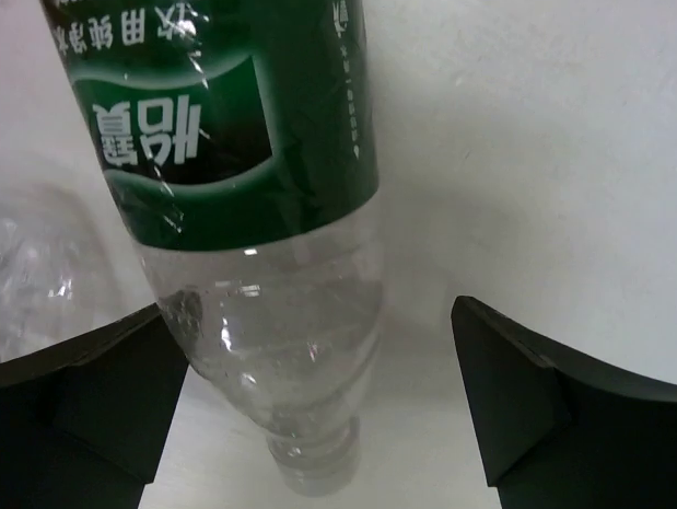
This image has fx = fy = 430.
Depth estimate for the surface at <234, 453>, please. (Unit: millimeters) Roughly is fine. Digits only. Answer: 205
Depth estimate for the surface at <392, 232>, please. (Unit: millimeters) Roughly is fine. Digits only. Answer: 149
Depth estimate for the surface at <302, 21>, please. (Unit: millimeters) Roughly is fine. Digits only. Answer: 73
